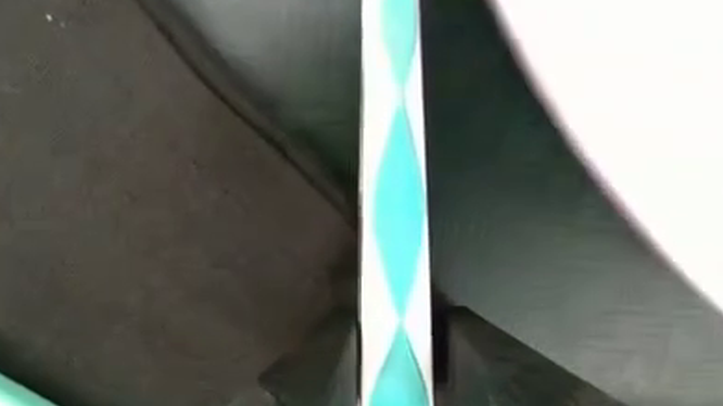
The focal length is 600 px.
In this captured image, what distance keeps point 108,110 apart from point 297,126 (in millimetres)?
32

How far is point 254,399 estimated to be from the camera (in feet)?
0.225

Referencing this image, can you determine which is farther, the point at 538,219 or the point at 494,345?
the point at 538,219

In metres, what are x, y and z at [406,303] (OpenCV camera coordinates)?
(0.008, 0.018, 0.105)

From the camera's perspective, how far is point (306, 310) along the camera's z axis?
0.113 metres

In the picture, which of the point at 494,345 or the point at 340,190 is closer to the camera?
the point at 494,345

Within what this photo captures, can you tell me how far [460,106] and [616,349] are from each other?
0.059m

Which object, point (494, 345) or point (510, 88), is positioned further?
point (510, 88)

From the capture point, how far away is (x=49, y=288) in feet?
0.353

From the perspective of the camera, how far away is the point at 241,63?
10.3 centimetres

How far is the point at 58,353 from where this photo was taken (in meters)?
0.110

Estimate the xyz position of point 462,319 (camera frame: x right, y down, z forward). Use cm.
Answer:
(1.6, 1.9, 9.8)

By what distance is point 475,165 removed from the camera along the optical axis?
0.110 m

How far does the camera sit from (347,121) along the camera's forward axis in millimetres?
106

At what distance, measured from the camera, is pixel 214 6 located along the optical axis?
0.330 ft

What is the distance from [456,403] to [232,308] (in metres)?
0.045

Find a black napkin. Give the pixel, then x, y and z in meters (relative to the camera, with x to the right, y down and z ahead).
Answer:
(32, 208), at (-0.058, 0.001, 0.104)

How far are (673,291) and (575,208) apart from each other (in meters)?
0.028
